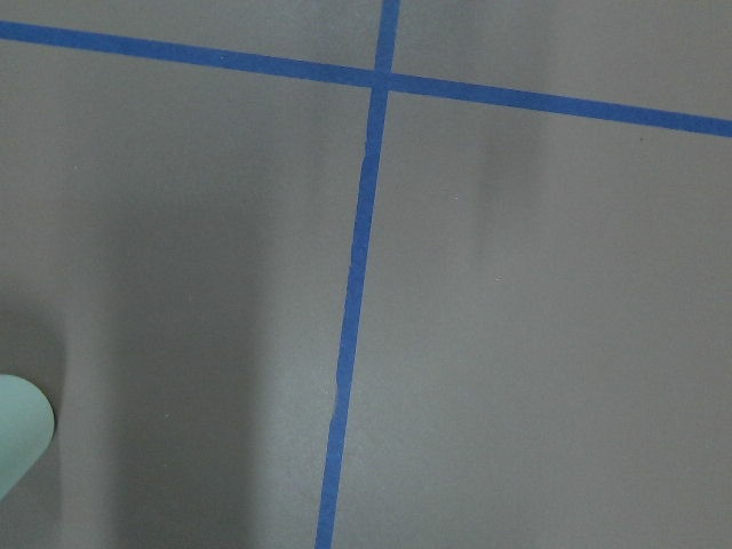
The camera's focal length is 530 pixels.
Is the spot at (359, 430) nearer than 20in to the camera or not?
Yes

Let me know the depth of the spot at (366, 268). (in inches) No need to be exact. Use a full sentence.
The distance from the camera to the spot at (366, 268) is 13in.

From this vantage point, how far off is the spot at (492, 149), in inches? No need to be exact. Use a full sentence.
In this image, the depth of the spot at (492, 149) is roughly 12in.

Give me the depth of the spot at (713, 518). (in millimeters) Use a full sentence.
The spot at (713, 518) is at a depth of 343mm.

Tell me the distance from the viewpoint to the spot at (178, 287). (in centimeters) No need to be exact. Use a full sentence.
Looking through the camera, the spot at (178, 287) is about 31cm away.

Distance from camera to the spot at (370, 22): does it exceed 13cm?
Yes

